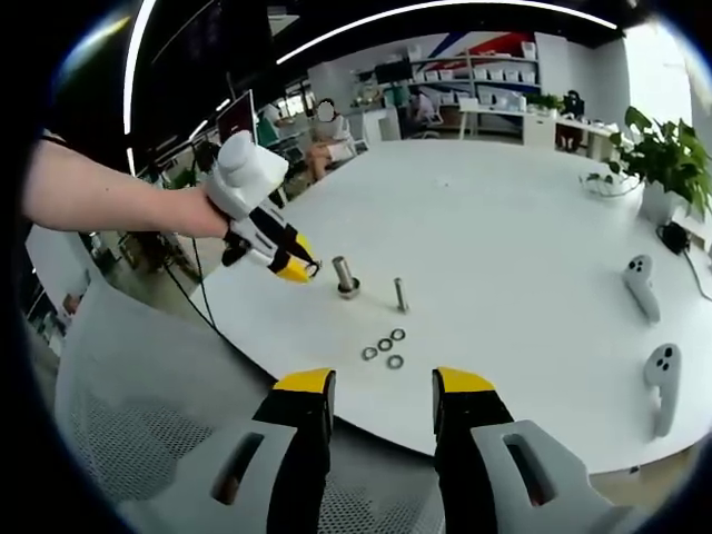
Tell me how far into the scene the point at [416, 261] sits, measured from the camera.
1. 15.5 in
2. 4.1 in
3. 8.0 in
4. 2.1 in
1
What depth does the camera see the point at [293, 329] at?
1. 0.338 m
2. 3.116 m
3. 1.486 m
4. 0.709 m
1
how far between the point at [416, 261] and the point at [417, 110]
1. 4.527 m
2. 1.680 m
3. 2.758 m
1
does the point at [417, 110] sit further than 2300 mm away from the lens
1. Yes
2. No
1
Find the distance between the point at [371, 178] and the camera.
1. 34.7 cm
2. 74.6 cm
2
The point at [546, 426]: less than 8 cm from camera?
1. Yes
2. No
2
